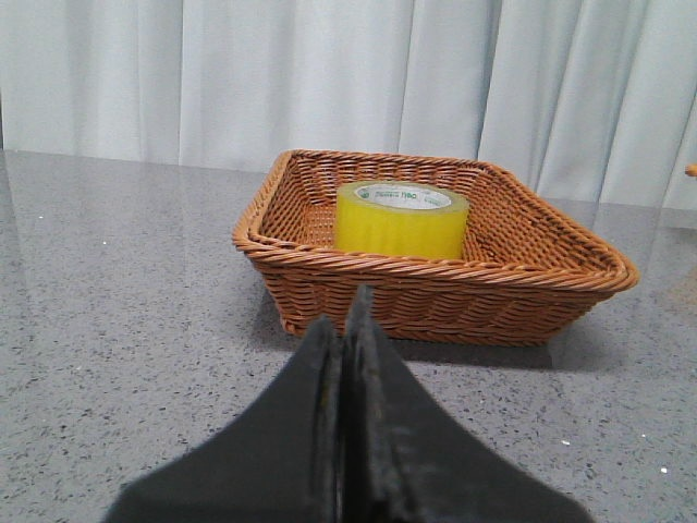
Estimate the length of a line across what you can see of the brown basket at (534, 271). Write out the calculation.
Real span ~ 23.9 cm
Edges: (233, 238), (628, 259)
Span in pixels = sqrt((628 - 233)**2 + (259 - 238)**2) = 396 px
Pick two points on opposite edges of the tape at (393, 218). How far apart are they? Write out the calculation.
Real span ~ 10.3 cm
Edges: (336, 213), (465, 224)
Span in pixels = sqrt((465 - 336)**2 + (224 - 213)**2) = 129 px
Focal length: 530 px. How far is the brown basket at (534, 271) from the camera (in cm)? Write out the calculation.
Distance = focal length * real span / span in pixels = 530 * 23.9 / 396 = 32.0 cm
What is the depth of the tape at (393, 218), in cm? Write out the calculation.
Distance = focal length * real span / span in pixels = 530 * 10.3 / 129 = 42.3 cm
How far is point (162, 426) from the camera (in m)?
0.250
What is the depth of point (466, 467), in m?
0.066
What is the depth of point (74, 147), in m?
0.783
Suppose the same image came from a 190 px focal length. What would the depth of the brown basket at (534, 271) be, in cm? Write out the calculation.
Distance = focal length * real span / span in pixels = 190 * 23.9 / 396 = 11.5 cm
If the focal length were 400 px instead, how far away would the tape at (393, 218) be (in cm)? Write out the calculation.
Distance = focal length * real span / span in pixels = 400 * 10.3 / 129 = 31.9 cm
